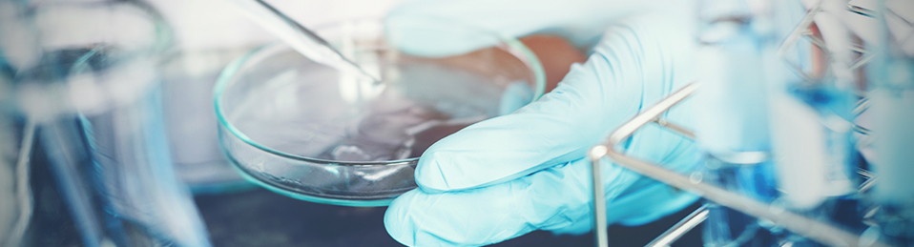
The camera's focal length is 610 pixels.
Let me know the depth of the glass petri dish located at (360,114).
From the lens, the glass petri dish located at (360,114) is about 183 millimeters away.

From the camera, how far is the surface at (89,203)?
The distance from the camera to the surface at (89,203) is 145 millimeters.

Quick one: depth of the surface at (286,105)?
The surface at (286,105) sits 186 millimeters from the camera.

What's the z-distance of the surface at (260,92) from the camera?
Judging by eye, the surface at (260,92) is 186 millimeters from the camera.

